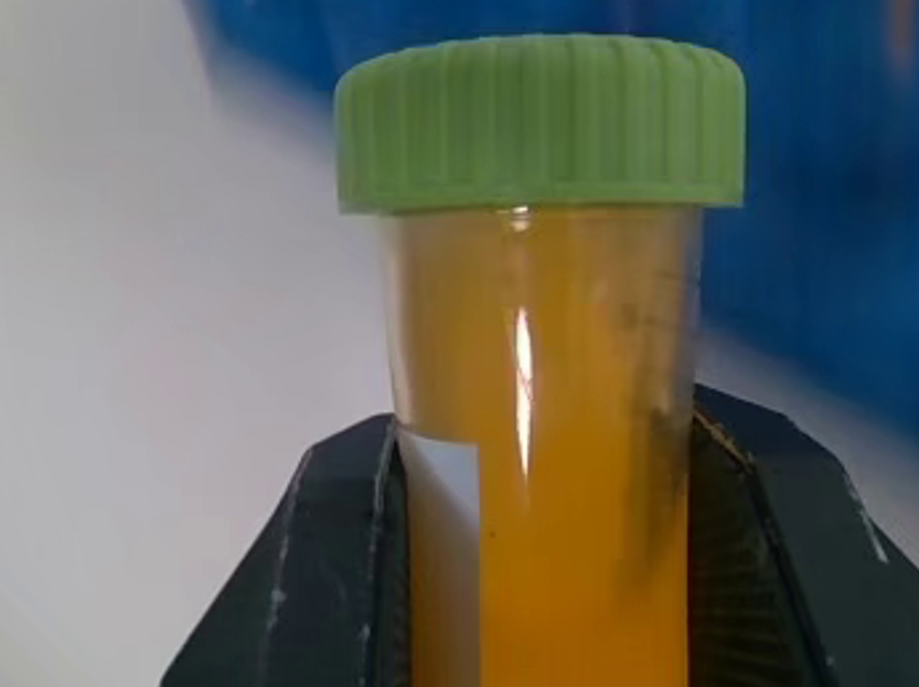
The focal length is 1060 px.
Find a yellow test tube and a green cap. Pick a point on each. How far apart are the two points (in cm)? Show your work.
Yellow test tube: pixel (542, 507), depth ~ 7.8 cm
Green cap: pixel (542, 123), depth ~ 7.4 cm
Gap in the image plane ~ 2.7 cm
Depth gap = 7.8 - 7.4 = 0.4 cm
Straight-line distance = sqrt(gap in the image plane**2 + depth gap**2) = sqrt(2.7**2 + 0.4**2) = 2.7 cm
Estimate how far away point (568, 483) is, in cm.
7.8
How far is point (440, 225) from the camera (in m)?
0.079
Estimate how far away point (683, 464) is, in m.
0.083
